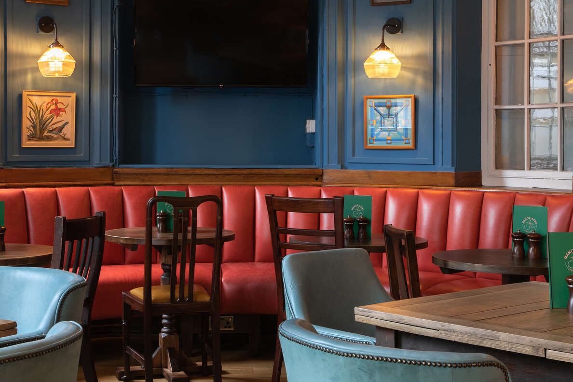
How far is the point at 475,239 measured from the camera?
5252mm

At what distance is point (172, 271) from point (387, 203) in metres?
2.12

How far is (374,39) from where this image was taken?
5853 mm

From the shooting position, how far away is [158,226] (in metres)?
4.45

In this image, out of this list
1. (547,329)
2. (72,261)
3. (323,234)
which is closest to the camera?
(547,329)

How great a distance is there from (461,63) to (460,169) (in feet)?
2.46

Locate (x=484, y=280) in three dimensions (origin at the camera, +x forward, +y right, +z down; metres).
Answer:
(5.01, 1.21, 0.55)

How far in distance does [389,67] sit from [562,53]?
3.75 feet

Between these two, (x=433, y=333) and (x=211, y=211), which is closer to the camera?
(x=433, y=333)

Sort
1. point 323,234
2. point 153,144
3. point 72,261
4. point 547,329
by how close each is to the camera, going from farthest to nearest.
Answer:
point 153,144 → point 72,261 → point 323,234 → point 547,329

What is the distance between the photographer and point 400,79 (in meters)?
5.81

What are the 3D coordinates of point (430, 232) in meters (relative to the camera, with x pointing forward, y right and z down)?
(5.36, 0.95, 0.27)

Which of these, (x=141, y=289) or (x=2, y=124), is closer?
(x=141, y=289)

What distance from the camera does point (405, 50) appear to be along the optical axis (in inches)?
228

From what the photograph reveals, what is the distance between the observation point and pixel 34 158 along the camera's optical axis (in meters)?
5.56

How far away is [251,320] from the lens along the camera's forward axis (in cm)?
486

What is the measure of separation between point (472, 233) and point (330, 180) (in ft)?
3.78

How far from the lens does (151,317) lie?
408 centimetres

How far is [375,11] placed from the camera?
5.84 meters

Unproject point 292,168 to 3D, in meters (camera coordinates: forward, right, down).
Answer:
(5.90, 0.04, -0.17)

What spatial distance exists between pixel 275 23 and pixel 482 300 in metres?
3.95

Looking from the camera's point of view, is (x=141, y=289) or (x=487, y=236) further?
(x=487, y=236)

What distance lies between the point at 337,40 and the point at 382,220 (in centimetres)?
141
